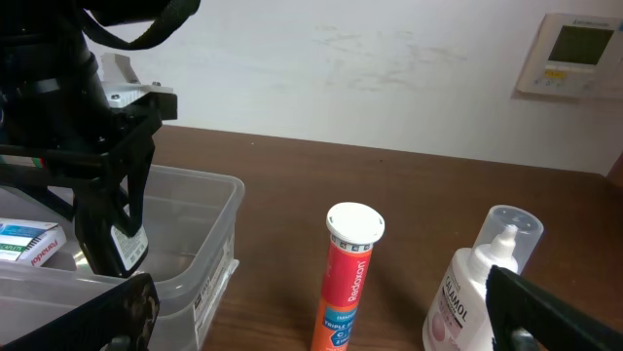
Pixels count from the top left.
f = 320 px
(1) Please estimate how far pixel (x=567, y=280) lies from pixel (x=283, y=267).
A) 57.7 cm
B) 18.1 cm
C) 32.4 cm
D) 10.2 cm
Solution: C
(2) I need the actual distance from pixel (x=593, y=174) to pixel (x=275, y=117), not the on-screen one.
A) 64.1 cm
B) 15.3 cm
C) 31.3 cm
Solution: A
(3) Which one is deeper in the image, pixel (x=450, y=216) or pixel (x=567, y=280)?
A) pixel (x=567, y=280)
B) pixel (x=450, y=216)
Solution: B
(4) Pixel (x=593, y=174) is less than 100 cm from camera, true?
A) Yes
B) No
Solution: A
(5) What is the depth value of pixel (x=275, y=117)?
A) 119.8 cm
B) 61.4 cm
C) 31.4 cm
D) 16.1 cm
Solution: B
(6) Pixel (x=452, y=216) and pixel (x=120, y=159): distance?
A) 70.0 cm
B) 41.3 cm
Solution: B
